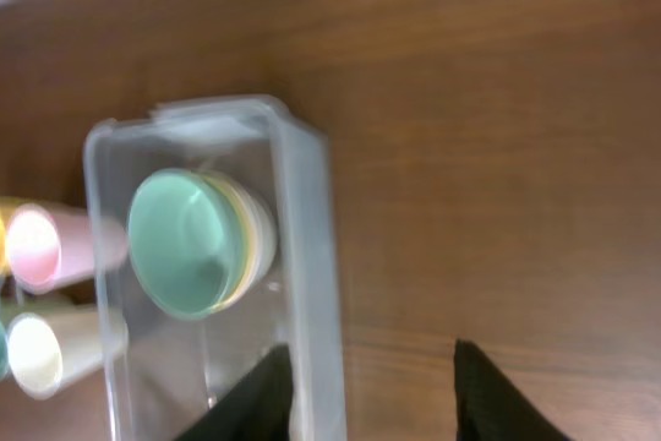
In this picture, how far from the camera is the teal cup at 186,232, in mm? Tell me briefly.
The depth of the teal cup at 186,232 is 385mm.
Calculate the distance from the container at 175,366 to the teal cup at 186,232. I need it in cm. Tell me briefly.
The real-world distance between the container at 175,366 and the teal cup at 186,232 is approximately 13.9cm.
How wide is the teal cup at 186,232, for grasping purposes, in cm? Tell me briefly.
To fit around the teal cup at 186,232, the fingers should spread 12.0cm.
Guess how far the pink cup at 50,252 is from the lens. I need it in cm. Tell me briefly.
The camera sees the pink cup at 50,252 at a depth of 38.4cm.
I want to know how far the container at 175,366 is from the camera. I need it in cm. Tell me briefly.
The distance from the camera to the container at 175,366 is 40.1cm.
